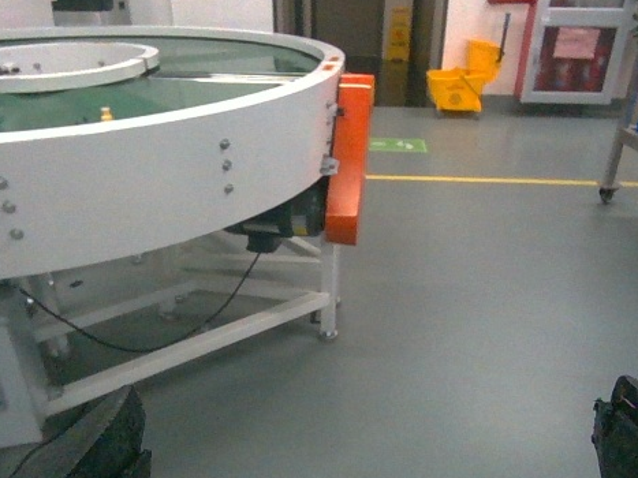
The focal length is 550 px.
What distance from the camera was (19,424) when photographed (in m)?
1.16

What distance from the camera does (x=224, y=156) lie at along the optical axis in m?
1.08

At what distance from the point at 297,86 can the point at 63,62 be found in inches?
40.80

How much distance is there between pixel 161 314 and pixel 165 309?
2.5 cm

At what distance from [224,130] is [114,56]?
0.95m

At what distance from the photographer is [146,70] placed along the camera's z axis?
1.63 meters

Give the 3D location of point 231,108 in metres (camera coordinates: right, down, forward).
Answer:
(-0.166, -0.247, 1.076)

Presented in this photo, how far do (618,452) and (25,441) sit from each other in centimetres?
134.8

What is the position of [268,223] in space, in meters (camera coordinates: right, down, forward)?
(-0.132, -0.039, 1.459)

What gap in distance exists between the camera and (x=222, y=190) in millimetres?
1096

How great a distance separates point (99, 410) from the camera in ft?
0.29

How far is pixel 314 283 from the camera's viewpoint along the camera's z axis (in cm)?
185.5

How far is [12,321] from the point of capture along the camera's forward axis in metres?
1.10

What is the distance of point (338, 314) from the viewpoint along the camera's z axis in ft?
6.25

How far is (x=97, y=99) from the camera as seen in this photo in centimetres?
131.1

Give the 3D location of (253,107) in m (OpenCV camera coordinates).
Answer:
(-0.129, -0.259, 1.114)
